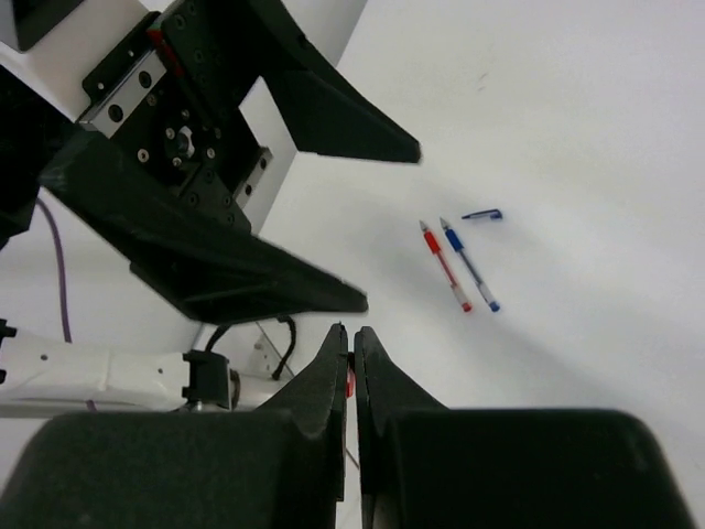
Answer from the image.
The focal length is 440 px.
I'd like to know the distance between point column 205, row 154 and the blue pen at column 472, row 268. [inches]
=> 13.0 inches
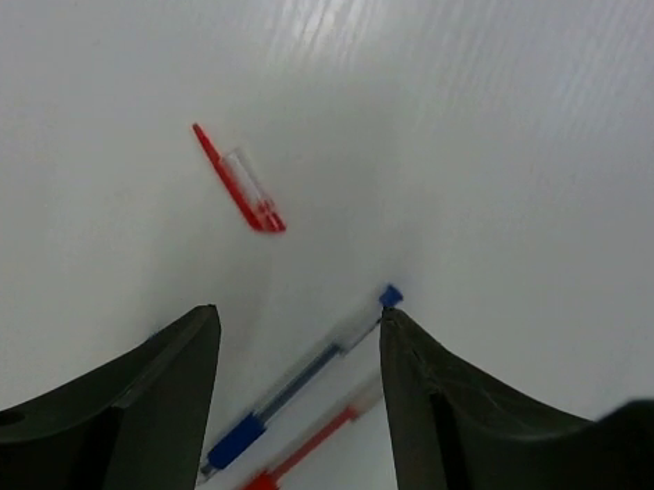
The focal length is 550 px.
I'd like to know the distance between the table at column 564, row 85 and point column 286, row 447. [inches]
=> 7.4 inches
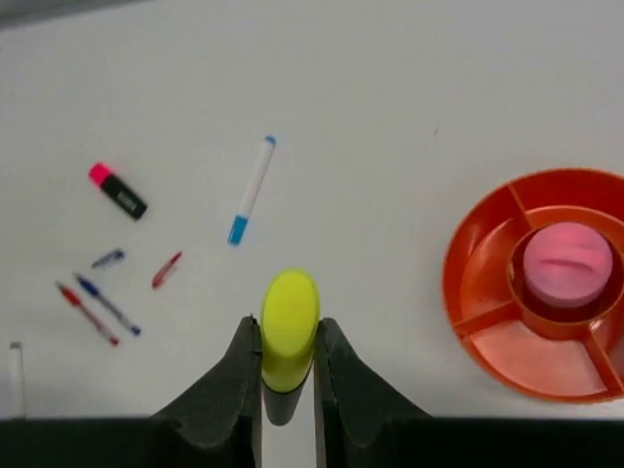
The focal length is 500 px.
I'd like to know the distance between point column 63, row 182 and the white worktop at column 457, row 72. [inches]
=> 20.3 inches
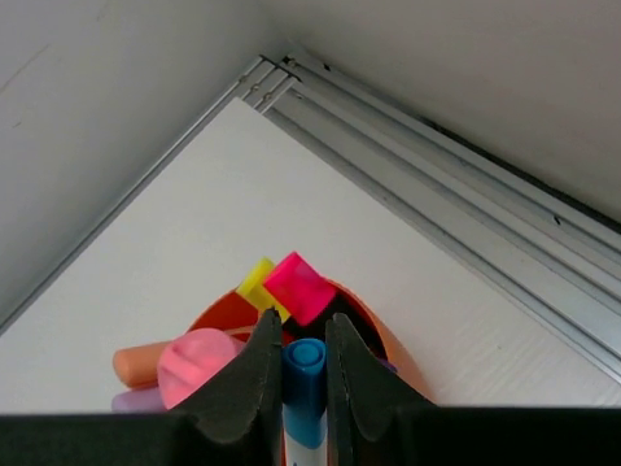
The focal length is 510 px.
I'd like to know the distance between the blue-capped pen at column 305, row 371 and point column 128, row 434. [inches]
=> 3.9 inches
